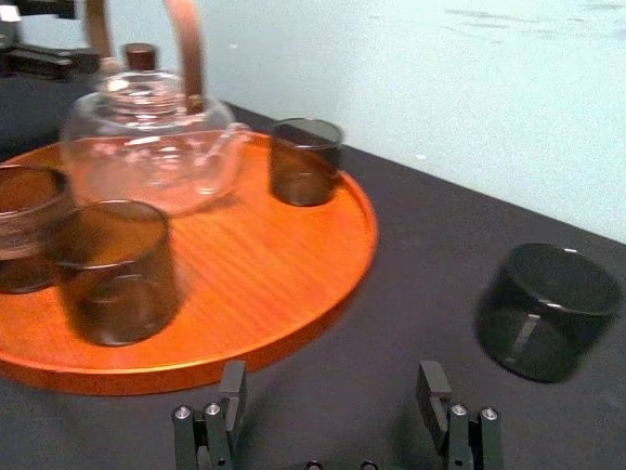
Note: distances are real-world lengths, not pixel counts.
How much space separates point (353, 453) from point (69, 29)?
90.0 centimetres

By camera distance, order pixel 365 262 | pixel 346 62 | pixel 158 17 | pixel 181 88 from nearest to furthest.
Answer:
pixel 365 262
pixel 181 88
pixel 346 62
pixel 158 17

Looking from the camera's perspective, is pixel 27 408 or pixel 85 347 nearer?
pixel 27 408

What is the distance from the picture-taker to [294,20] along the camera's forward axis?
1.694 ft

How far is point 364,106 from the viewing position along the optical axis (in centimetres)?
50.7

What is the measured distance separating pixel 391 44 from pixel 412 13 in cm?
3.7

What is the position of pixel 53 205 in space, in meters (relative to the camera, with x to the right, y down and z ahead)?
(-0.154, -0.018, 0.254)

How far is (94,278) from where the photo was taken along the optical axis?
210 millimetres

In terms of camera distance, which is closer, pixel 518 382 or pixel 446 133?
pixel 518 382

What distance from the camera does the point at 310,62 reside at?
1.726 feet

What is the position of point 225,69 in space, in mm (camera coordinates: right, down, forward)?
(-124, -236, 614)

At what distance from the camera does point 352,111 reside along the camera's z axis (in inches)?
20.42

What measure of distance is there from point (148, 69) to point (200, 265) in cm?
16.0

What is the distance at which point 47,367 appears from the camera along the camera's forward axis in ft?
0.68

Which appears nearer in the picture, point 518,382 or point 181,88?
point 518,382

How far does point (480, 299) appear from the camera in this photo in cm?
30.8

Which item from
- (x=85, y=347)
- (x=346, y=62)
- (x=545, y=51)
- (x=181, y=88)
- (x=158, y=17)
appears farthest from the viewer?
(x=158, y=17)

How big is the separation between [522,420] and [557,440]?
0.71 inches

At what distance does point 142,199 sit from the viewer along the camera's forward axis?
33.2 cm

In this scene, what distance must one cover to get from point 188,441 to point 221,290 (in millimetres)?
150

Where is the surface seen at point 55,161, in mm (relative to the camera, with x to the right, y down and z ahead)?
(-248, -71, 413)

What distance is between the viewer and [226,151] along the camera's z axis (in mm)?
323

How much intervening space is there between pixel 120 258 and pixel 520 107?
376mm
